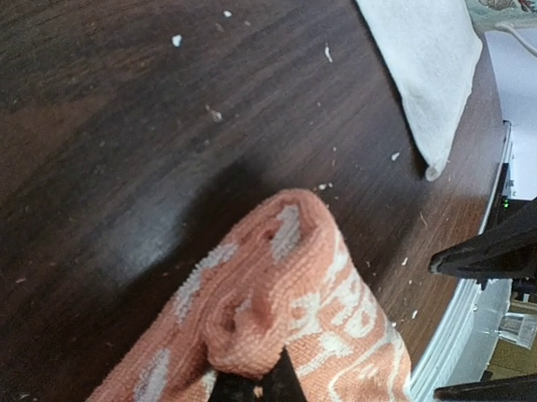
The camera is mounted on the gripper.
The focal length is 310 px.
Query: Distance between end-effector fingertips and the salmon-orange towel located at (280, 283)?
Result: The distance separating the salmon-orange towel located at (280, 283) from the fingertips is 0.036 meters.
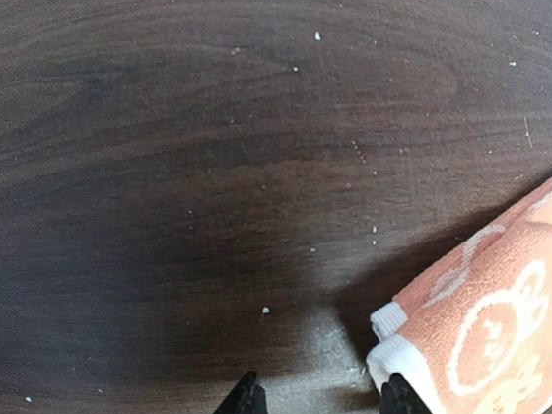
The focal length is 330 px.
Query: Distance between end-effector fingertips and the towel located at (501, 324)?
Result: The distance separating the towel located at (501, 324) from the fingertips is 0.081 meters.
